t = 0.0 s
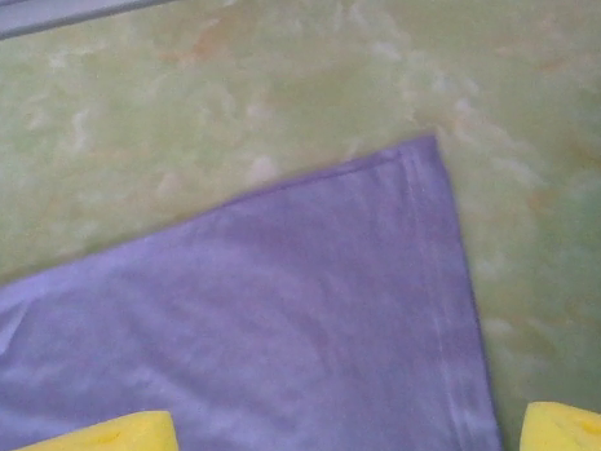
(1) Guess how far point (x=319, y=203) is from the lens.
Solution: 27.8 centimetres
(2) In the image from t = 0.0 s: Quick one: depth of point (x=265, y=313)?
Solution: 27.8 centimetres
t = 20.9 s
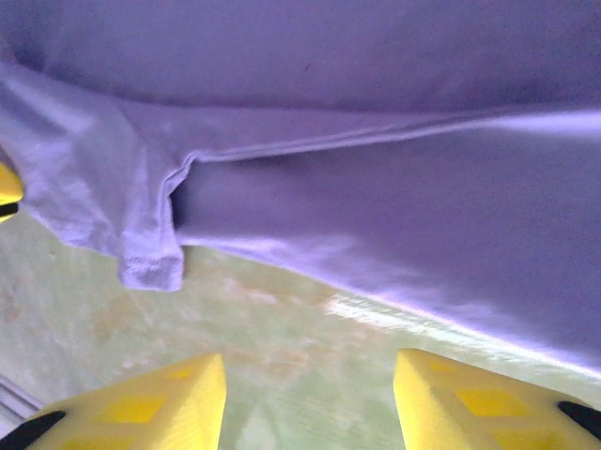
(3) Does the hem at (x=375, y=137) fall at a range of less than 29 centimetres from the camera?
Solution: yes
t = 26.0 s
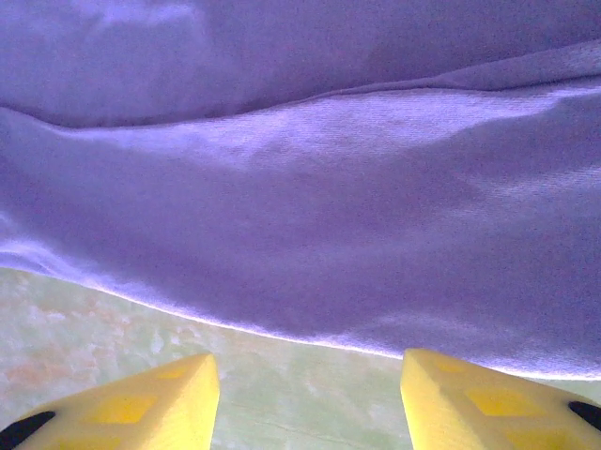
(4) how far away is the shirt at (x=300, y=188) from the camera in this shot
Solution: 14.4 centimetres
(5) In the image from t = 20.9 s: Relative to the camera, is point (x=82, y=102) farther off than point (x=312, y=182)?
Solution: yes
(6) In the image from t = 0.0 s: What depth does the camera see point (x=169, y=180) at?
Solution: 30.2 centimetres
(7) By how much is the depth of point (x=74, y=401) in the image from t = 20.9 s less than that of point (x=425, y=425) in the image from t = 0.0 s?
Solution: 18.3 centimetres
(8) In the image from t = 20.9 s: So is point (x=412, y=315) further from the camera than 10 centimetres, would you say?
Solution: yes
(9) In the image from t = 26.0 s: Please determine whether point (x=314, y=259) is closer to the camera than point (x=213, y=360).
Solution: no
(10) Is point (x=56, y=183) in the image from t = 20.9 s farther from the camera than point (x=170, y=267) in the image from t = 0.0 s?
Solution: no
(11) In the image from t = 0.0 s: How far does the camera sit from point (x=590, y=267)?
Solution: 24.1 centimetres
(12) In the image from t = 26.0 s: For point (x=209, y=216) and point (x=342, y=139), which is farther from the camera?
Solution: point (x=209, y=216)
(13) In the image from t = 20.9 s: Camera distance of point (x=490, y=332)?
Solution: 14.3 centimetres
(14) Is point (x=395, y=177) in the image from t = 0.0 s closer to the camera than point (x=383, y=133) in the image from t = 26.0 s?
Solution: no
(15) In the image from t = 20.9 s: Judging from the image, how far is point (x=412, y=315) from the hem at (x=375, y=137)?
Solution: 7.8 centimetres
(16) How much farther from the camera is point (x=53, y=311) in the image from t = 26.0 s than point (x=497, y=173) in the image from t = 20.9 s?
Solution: 9.9 centimetres
